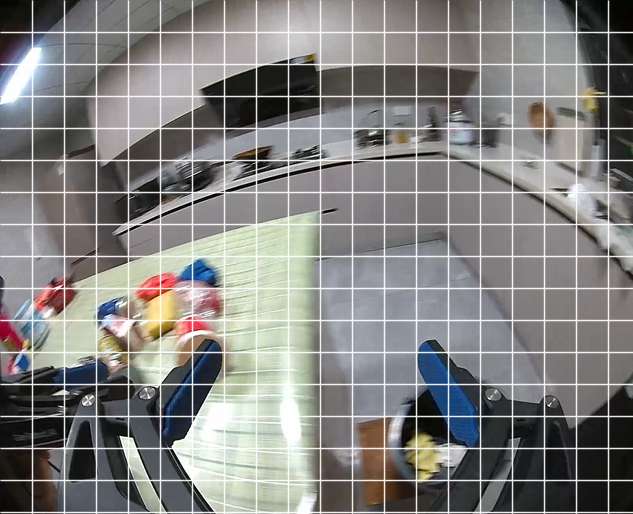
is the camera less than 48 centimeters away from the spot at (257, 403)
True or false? True
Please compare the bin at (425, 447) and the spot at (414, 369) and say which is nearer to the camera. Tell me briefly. Looks like the bin at (425, 447).
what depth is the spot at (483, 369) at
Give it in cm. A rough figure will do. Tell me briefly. About 97 centimeters from the camera.
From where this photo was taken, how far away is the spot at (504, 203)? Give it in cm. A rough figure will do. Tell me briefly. About 96 centimeters.
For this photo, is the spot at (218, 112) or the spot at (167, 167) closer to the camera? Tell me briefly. Closer: the spot at (218, 112)
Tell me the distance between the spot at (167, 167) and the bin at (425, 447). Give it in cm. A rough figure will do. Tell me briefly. My estimate is 284 centimeters.
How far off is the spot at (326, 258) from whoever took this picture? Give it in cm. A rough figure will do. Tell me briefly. I'd say 207 centimeters.
